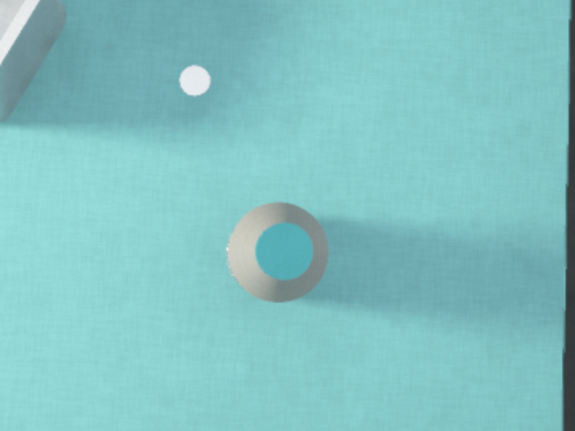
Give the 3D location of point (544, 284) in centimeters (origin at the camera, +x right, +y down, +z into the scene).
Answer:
(18.0, 4.8, 63.8)

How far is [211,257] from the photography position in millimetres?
620

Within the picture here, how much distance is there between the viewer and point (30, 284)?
2.002 ft

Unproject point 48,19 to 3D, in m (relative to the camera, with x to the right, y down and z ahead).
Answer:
(-0.149, -0.122, 0.580)

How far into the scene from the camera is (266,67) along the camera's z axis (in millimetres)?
630

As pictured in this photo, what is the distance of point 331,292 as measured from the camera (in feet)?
2.052

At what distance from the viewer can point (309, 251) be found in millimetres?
482

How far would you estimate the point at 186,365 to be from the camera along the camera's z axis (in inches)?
24.23

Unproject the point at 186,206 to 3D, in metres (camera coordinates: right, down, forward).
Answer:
(-0.068, -0.006, 0.621)

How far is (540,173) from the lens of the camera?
641mm

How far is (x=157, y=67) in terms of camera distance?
62.4 cm

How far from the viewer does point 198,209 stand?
2.038ft
